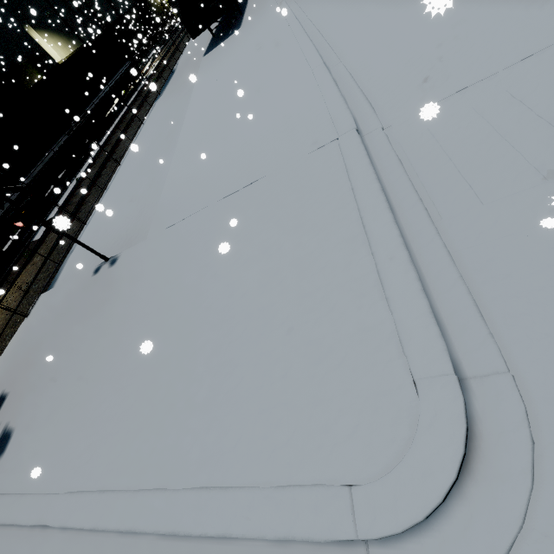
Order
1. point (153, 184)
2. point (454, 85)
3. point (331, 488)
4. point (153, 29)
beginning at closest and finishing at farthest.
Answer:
point (331, 488), point (454, 85), point (153, 184), point (153, 29)

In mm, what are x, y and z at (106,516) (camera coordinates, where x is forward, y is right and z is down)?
(3266, -2016, 2822)

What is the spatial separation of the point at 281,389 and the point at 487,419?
1827 millimetres

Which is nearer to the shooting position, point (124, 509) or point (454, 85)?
point (124, 509)

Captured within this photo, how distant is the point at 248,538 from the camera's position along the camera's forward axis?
2.62 metres

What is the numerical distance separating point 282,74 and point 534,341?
893cm

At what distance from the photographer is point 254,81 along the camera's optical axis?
30.1 feet

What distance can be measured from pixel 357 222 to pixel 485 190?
152 cm

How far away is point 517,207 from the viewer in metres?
3.04

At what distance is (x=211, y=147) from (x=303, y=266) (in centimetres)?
589

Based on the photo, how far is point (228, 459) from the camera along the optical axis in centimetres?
291

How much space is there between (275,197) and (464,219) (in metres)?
2.93

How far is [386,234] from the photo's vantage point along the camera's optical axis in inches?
132

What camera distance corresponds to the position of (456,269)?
9.68 feet

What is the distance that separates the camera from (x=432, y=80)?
16.2 feet

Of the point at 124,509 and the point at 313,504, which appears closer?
the point at 313,504

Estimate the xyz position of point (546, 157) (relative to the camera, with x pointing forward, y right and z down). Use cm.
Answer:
(317, 309, -136)

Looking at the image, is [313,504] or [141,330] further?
[141,330]

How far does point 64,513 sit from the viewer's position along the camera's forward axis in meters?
3.60

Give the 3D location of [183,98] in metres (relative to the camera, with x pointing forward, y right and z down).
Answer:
(15.02, -5.05, -9.69)

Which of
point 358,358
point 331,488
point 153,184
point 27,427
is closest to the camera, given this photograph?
point 331,488

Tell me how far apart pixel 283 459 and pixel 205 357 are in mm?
1710

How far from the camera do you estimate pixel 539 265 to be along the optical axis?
2.67 meters
